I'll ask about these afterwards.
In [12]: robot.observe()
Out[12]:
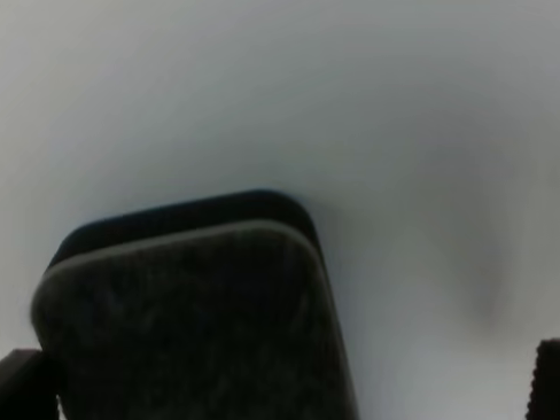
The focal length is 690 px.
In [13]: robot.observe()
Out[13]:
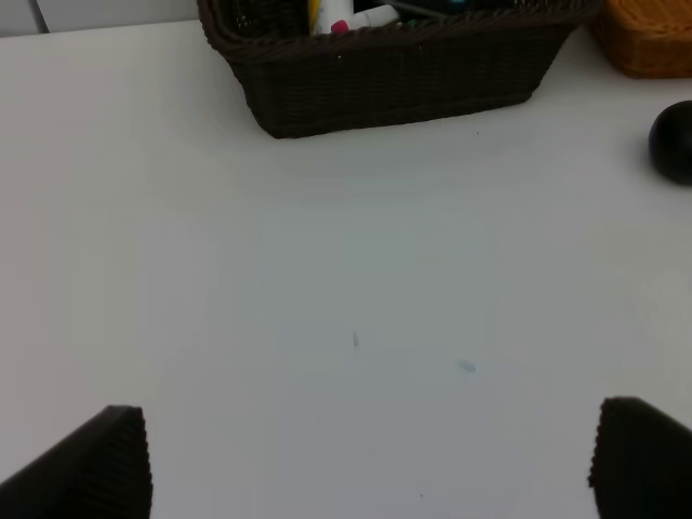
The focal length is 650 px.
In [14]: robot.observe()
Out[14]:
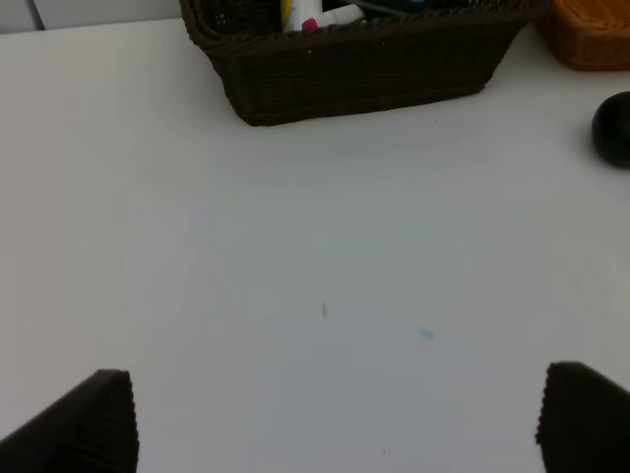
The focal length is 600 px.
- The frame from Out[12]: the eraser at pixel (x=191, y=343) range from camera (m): 0.122
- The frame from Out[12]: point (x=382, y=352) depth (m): 0.154
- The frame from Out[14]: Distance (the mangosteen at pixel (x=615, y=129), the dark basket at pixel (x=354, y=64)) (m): 0.221
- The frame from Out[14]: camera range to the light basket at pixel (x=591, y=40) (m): 0.558
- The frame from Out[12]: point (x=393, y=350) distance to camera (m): 0.154
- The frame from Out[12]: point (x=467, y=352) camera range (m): 0.155
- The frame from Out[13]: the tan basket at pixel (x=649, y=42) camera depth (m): 0.555
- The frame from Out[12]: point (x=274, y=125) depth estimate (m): 0.134
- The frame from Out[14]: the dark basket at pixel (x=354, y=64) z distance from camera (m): 0.497
